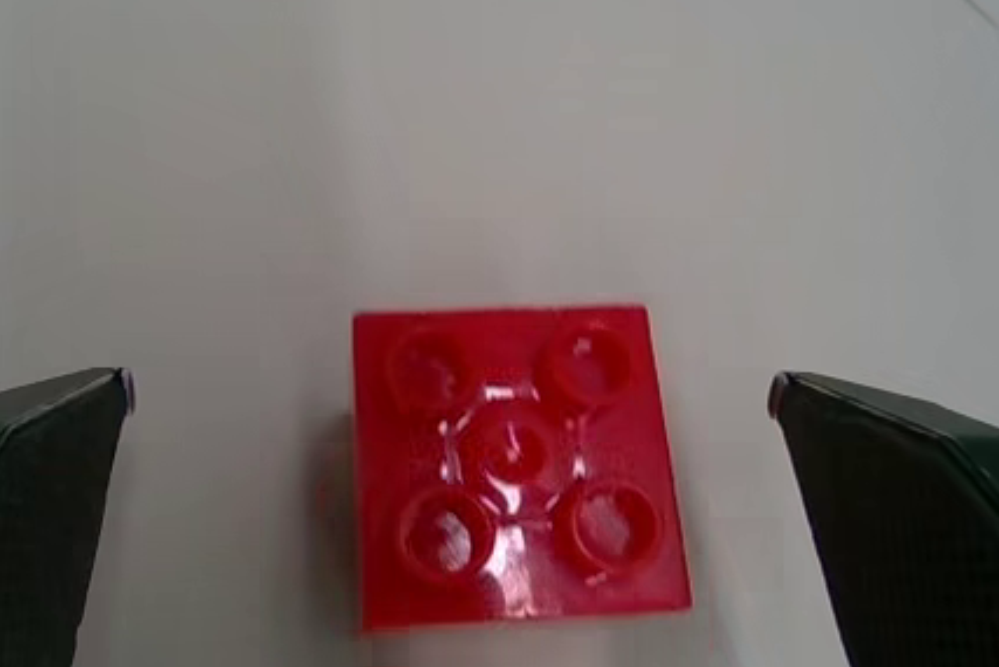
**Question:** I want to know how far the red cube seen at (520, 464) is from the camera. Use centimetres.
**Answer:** 9.6 centimetres.

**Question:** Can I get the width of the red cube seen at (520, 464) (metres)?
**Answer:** 0.033 metres.

